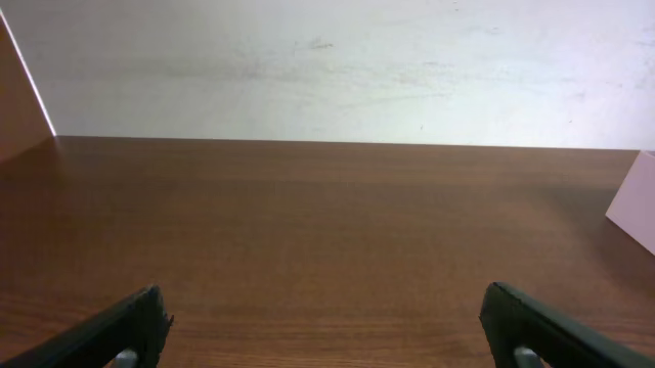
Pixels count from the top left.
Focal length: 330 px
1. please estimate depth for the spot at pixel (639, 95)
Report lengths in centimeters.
56.3 cm
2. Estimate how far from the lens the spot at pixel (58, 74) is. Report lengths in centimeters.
58.3 cm
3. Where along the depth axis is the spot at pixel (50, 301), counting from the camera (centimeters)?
30.4 cm
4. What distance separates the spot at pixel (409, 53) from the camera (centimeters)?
54.4 cm
